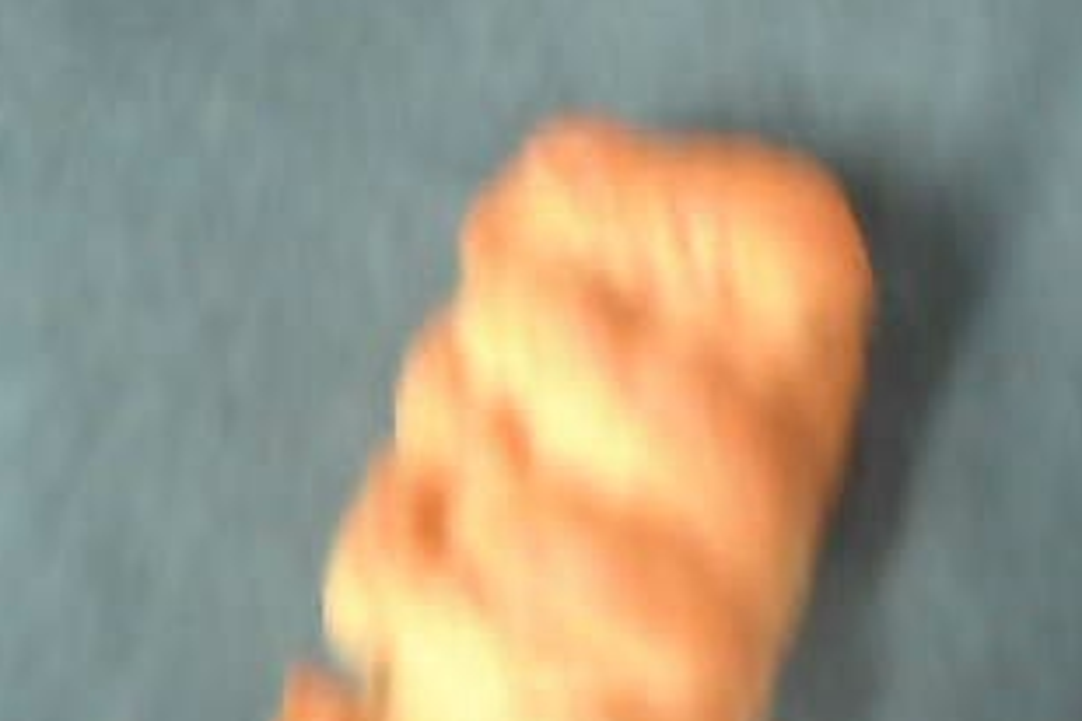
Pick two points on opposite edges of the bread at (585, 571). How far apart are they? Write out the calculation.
Actual size ≈ 5.6 cm
Opposite edges: (357, 494), (788, 640)
Size in pixels = √((788 − 357)² + (640 − 494)²) = 455 px
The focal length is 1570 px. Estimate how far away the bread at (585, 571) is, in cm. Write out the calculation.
Depth = focal length × actual size / size in pixels = 1570 × 5.6 / 455 = 19.3 cm
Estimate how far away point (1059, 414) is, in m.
0.21
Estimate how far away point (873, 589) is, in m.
0.21
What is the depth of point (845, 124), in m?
0.23
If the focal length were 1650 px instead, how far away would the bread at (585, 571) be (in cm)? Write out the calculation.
Depth = focal length × actual size / size in pixels = 1650 × 5.6 / 455 = 20.3 cm
